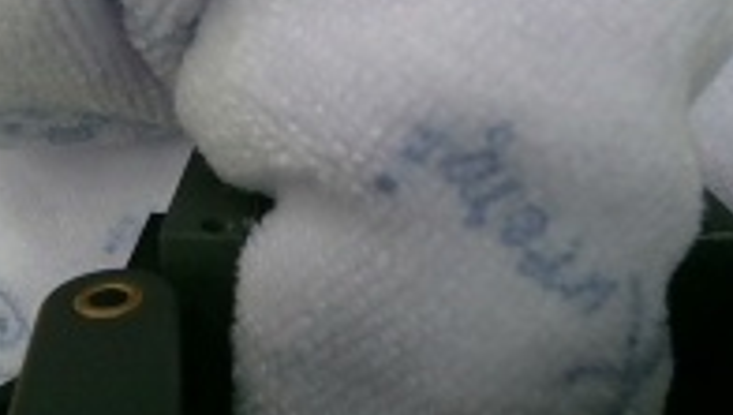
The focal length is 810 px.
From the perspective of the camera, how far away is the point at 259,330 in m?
0.074

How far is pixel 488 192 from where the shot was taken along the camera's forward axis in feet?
0.219

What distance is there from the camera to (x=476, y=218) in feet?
0.221

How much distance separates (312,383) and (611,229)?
0.029 m

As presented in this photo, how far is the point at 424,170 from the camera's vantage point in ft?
0.219

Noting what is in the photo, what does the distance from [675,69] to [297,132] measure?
1.28 inches

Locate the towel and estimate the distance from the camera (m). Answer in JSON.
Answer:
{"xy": [461, 271], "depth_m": 0.068}

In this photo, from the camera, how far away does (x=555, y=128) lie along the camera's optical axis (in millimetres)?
65

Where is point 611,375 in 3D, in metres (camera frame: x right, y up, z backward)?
(0.021, -0.015, -0.073)

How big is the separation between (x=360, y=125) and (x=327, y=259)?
0.040 feet

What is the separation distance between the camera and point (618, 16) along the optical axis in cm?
6.6

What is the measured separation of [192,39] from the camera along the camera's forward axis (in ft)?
0.258

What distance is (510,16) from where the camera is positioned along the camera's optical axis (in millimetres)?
65

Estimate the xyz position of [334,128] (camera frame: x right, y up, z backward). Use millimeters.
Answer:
(-3, 7, -68)

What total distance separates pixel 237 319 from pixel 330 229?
1.3 centimetres
